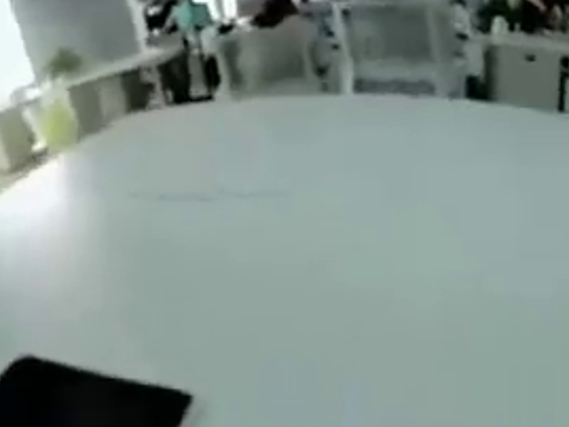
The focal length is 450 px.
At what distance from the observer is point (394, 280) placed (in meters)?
0.430

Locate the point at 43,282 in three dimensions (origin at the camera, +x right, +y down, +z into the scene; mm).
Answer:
(-318, 77, 526)

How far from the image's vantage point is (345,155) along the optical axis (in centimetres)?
74.0

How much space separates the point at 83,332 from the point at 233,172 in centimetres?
39.2

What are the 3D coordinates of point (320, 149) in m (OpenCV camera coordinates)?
(0.063, -0.115, 0.780)

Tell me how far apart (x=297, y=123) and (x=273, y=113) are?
12.8cm

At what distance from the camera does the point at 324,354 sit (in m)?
0.352

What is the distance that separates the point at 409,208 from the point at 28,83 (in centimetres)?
567.5

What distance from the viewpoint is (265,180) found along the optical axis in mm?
687

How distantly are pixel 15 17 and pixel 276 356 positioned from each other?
5.988m

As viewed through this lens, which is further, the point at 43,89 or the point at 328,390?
the point at 43,89

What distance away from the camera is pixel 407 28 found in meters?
1.887

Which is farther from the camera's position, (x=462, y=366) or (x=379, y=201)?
(x=379, y=201)

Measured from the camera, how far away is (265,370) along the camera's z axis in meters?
0.342

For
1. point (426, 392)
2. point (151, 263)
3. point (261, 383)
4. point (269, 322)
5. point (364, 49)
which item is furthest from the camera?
point (364, 49)

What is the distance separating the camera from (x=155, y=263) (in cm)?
51.6

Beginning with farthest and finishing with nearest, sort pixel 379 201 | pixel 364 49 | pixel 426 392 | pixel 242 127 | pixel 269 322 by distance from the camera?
1. pixel 364 49
2. pixel 242 127
3. pixel 379 201
4. pixel 269 322
5. pixel 426 392

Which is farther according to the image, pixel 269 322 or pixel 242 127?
pixel 242 127

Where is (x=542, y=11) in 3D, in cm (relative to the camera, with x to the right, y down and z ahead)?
(208.5, -181.1, 296.5)

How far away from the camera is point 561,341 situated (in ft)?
1.082

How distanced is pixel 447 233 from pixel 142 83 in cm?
478.8

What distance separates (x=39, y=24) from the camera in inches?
191.75

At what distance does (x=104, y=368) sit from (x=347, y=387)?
0.723 ft
